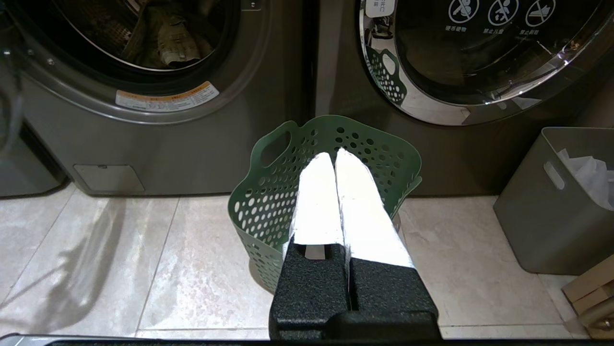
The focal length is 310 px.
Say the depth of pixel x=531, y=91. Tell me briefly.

67.0 cm.

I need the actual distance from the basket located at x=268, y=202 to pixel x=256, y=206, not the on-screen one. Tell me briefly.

Close to 3.9 cm.

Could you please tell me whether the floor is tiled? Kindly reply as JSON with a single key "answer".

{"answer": "yes"}

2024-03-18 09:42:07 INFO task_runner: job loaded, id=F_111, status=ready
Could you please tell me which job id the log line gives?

The job id is F_111.

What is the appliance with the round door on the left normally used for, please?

It is normally used for doing laundry.

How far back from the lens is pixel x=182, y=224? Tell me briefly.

88.8 cm from the camera.

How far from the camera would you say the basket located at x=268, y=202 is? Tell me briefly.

About 70.6 cm.

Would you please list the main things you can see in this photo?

I can see two front-loading laundry machines, a green perforated basket, a grey bin, a tiled floor and the gripper's white-tipped fingers.

